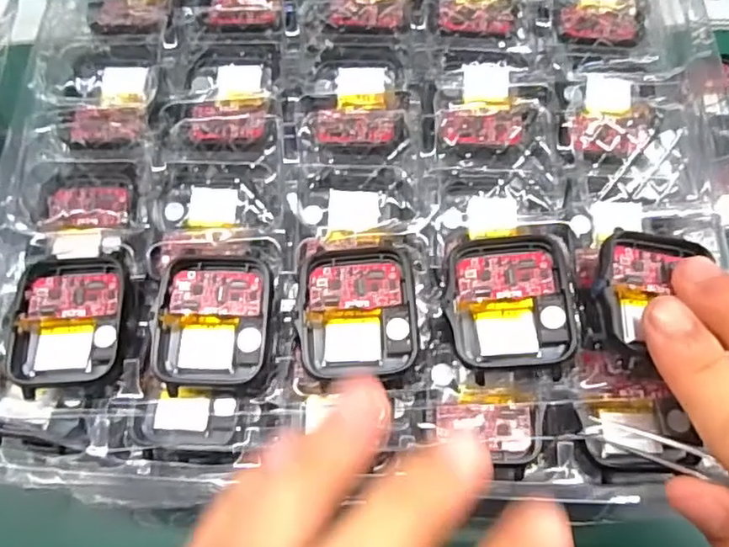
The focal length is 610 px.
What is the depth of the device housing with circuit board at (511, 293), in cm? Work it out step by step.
Edge pixels: (442, 304), (576, 304)
Actual size ~ 4.3 cm
Size in pixels = 576 - 442 = 134 px
Distance = focal length * actual size / size in pixels = 610 * 4.3 / 134 = 19.6 cm
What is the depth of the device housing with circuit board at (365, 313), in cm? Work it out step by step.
Edge pixels: (357, 248), (357, 373)
Actual size ~ 4.1 cm
Size in pixels = 373 - 248 = 125 px
Distance = focal length * actual size / size in pixels = 610 * 4.1 / 125 = 20.0 cm
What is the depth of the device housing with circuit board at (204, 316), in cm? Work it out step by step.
Edge pixels: (212, 257), (212, 388)
Actual size ~ 4.3 cm
Size in pixels = 388 - 257 = 131 px
Distance = focal length * actual size / size in pixels = 610 * 4.3 / 131 = 20.0 cm
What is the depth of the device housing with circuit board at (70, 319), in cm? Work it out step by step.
Edge pixels: (70, 258), (70, 386)
Actual size ~ 4.2 cm
Size in pixels = 386 - 258 = 128 px
Distance = focal length * actual size / size in pixels = 610 * 4.2 / 128 = 20.0 cm
